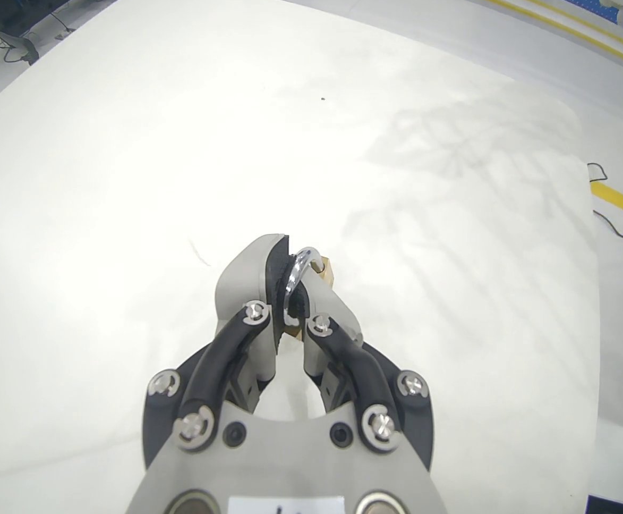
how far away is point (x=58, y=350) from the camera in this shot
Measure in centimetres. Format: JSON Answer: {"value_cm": 31.7}
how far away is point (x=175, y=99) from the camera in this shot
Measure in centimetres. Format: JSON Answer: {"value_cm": 49.4}
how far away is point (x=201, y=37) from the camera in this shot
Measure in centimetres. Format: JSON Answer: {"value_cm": 57.4}
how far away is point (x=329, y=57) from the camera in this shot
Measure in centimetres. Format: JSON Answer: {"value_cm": 57.1}
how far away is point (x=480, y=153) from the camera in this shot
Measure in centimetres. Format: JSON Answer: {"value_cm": 50.5}
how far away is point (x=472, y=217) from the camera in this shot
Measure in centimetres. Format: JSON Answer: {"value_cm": 45.0}
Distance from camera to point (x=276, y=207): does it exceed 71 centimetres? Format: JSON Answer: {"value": false}
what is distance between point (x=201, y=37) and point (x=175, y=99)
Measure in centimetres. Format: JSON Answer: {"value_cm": 22.2}
